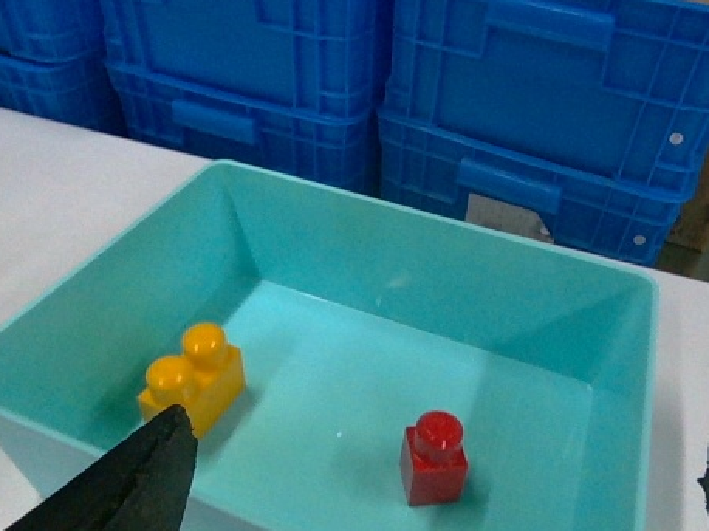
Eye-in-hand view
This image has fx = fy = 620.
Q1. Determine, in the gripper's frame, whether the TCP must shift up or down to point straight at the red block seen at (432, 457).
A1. down

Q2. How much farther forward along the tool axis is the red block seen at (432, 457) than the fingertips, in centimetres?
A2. 17.0 cm

